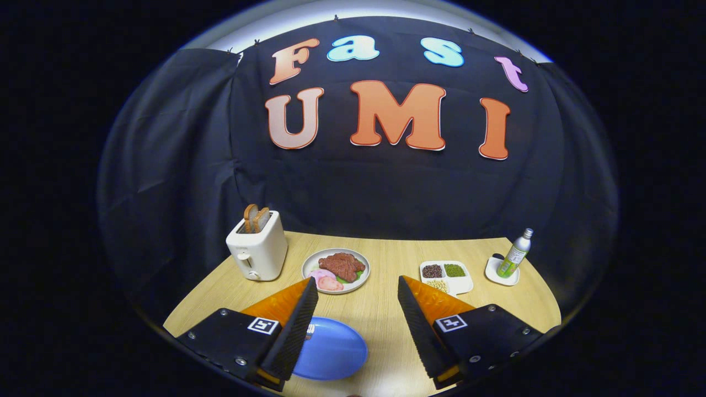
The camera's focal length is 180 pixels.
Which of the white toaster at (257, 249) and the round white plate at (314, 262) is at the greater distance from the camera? The round white plate.
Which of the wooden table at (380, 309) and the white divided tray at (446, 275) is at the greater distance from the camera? The white divided tray.
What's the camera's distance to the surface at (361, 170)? Around 68.4 centimeters.
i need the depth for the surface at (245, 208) About 84.1 centimeters.
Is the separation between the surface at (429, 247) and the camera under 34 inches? Yes
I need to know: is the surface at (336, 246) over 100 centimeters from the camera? No
